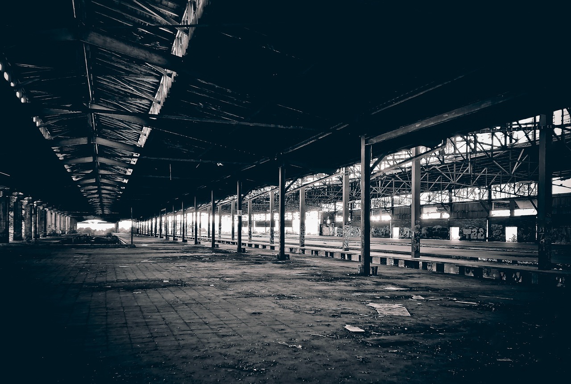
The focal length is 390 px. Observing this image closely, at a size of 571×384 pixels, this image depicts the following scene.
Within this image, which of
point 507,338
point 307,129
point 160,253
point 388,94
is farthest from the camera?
point 160,253

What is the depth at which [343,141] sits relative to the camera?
1408 centimetres

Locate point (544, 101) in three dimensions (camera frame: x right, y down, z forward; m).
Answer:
(5.16, -1.80, 7.72)

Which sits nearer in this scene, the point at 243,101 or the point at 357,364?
the point at 357,364

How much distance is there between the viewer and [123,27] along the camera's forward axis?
24.1 ft

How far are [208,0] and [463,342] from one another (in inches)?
252

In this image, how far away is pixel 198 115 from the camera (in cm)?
1269

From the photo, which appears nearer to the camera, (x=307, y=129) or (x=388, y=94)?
(x=388, y=94)

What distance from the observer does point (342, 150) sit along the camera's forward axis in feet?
51.1

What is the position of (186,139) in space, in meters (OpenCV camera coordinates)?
(-4.11, -2.17, 16.09)

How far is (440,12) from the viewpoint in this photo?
660 cm

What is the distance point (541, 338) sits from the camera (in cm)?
518

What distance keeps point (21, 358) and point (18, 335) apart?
1.17m

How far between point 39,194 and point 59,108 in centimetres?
2888

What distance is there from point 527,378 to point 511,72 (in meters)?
6.01

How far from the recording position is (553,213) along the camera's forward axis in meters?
33.8

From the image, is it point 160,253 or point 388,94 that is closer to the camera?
point 388,94

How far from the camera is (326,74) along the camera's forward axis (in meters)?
8.92

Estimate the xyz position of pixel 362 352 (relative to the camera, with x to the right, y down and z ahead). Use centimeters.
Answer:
(88, 183, 442)

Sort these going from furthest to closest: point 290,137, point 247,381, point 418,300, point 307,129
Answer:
1. point 290,137
2. point 307,129
3. point 418,300
4. point 247,381

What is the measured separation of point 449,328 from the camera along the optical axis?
5.57 metres

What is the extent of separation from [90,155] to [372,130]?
1580cm

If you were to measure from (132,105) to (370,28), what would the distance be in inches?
374
